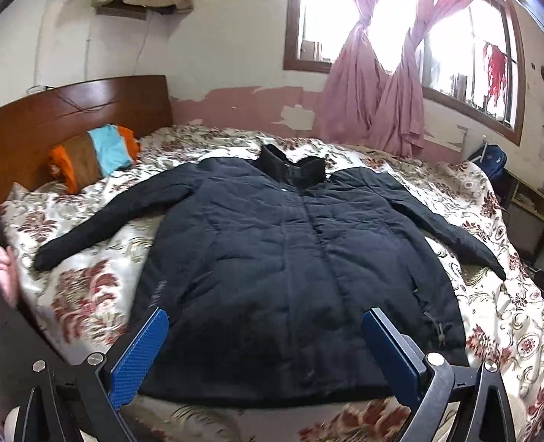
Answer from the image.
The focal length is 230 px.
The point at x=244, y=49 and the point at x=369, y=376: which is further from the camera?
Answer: the point at x=244, y=49
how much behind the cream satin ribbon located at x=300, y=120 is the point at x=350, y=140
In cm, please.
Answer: not in this picture
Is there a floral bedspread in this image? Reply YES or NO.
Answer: YES
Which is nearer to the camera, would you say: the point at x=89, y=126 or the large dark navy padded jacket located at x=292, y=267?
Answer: the large dark navy padded jacket located at x=292, y=267
